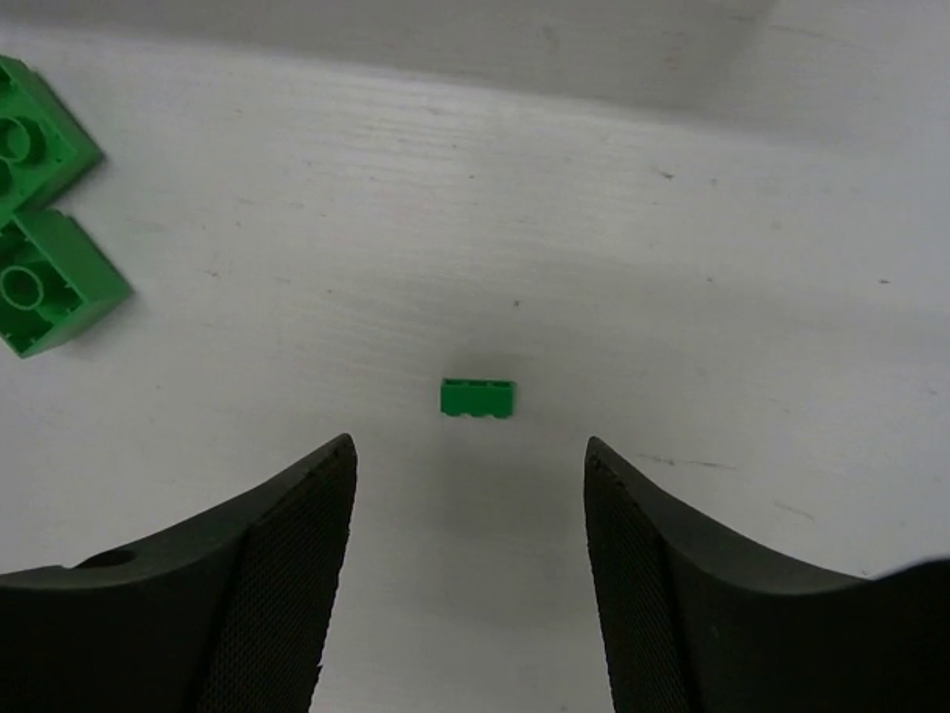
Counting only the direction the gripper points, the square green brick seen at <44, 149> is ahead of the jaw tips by 87 mm.
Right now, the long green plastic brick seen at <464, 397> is 53 mm from the gripper tips.
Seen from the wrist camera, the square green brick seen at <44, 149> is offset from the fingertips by 129 mm to the left.
